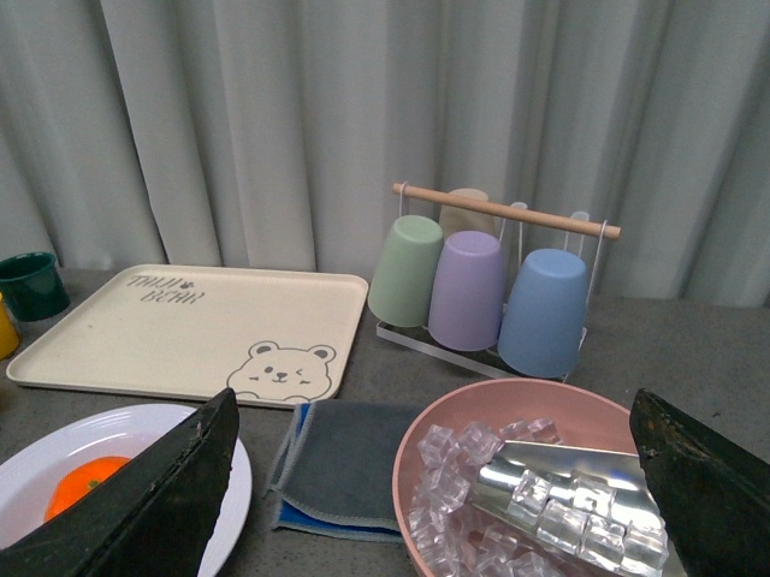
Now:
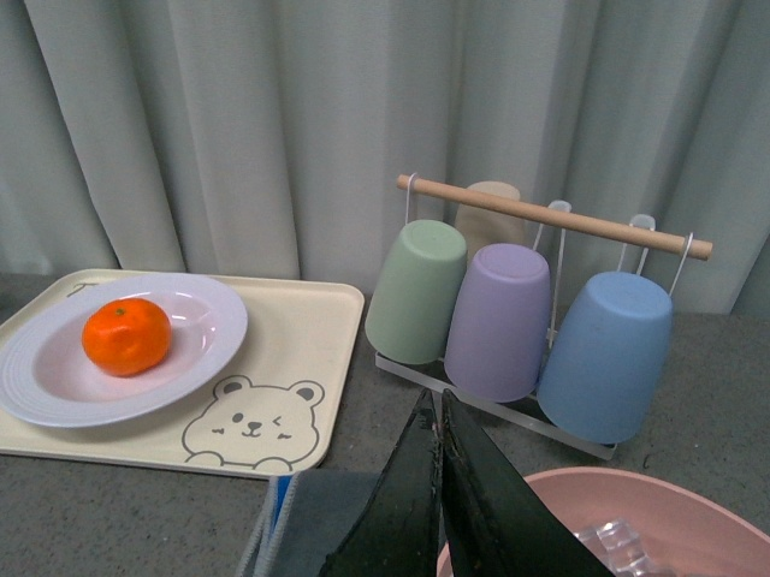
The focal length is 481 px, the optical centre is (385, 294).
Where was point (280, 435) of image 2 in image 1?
[302, 381]
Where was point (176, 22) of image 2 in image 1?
[225, 69]
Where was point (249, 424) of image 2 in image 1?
[277, 374]
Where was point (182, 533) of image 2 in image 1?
hidden
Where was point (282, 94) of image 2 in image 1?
[303, 121]
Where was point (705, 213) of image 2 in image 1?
[647, 214]
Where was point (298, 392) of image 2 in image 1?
[315, 353]
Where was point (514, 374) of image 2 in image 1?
[478, 328]
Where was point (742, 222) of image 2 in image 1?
[676, 221]
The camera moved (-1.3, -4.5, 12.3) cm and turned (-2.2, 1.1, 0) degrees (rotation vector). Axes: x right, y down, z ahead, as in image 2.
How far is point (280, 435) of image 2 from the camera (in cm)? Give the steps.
Same point in image 1: (302, 381)
Lens distortion: small
Corrected for the turn = (302, 381) rotated by (2.2, -1.1, 0) degrees = (293, 362)
Shift in y = 362 - 435 = -73 px
Pixels from centre = 362 - 294 = 68 px
Depth = (focal length * move down - pixels from centre * move ahead) / shift = (481 * (-4.5) - 68 * 12.3) / (-73) = (-2164.5 - 836.4) / (-73) = -3000.9 / (-73) = 41.1 cm
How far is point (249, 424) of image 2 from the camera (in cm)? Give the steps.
Same point in image 1: (277, 374)
Lens distortion: small
Corrected for the turn = (277, 374) rotated by (2.2, -1.1, 0) degrees = (268, 355)
Shift in y = 355 - 424 = -69 px
Pixels from centre = 355 - 294 = 61 px
Depth = (focal length * move down - pixels from centre * move ahead) / shift = (481 * (-4.5) - 61 * 12.3) / (-69) = (-2164.5 - 750.3) / (-69) = -2914.8 / (-69) = 42.2 cm
